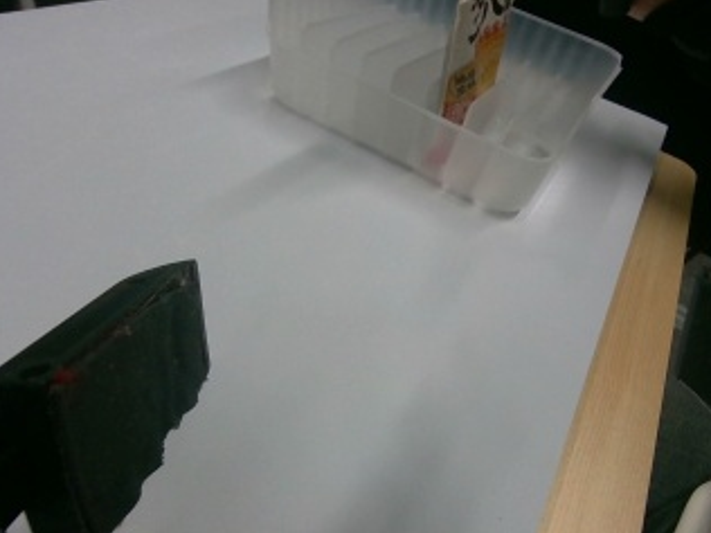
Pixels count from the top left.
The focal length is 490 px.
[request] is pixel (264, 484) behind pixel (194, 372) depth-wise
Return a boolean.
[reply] true
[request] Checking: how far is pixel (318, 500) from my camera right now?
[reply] approximately 0.180 m
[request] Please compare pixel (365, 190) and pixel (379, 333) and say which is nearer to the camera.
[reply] pixel (379, 333)
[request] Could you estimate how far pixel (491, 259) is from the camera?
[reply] approximately 0.294 m
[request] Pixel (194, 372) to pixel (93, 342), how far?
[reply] approximately 0.023 m
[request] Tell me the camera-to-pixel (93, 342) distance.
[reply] approximately 0.065 m
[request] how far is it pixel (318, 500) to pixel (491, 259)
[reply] approximately 0.174 m
